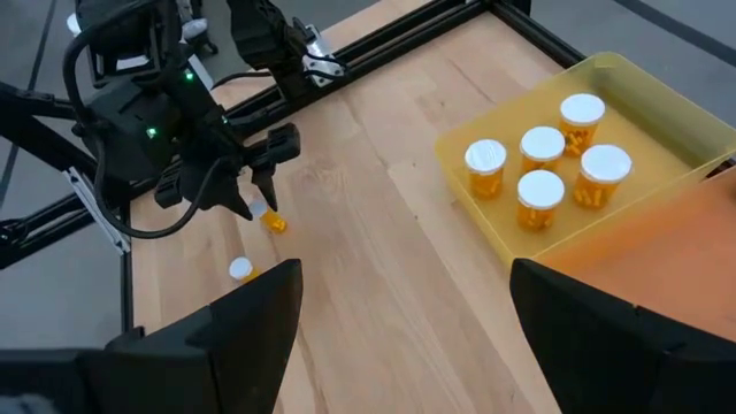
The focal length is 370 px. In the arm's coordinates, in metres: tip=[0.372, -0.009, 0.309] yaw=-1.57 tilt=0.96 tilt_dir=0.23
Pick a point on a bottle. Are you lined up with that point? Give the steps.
Bottle: at (269, 217)
Spot straight below the gripper: (475, 390)
Error right in the image: about -0.238 m
Error up in the image: about 0.213 m
Image right, in the arm's axes = (cos(yaw), sin(yaw)) = (cos(-1.57), sin(-1.57)) = (0.001, -1.000)
Image up, in the arm's axes = (-sin(yaw), cos(yaw)) = (1.000, 0.001)
Move = error right * image right + error up * image up = -0.238 * (0.001, -1.000) + 0.213 * (1.000, 0.001) = (0.213, 0.238) m
Goal = tip + move = (0.372, -0.009) + (0.213, 0.238) = (0.585, 0.229) m
Length of the move = sqrt(0.213^2 + 0.238^2) = 0.319 m
Lined up (within 0.02 m)? 0.319 >= 0.02, so no
